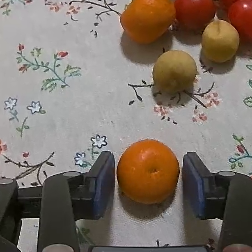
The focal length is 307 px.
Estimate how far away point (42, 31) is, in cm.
21.3
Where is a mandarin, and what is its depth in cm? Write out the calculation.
Location: (148, 170)
Endpoints: (141, 204), (154, 140)
Apparent size = √((154 - 141)² + (204 - 140)²) = 65 px
Actual size ≈ 3.2 cm
Distance = focal length × actual size / apparent size = 307 × 3.2 / 65 = 15.1 cm
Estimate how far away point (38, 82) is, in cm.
19.2
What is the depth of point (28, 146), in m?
0.17
